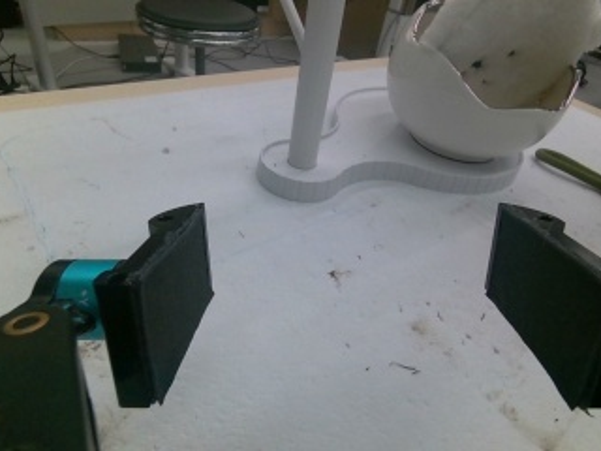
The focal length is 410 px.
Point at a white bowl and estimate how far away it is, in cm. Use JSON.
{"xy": [472, 132], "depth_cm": 28.2}
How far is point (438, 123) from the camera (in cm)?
29.0
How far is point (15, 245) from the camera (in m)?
0.201
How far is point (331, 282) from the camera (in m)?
0.217
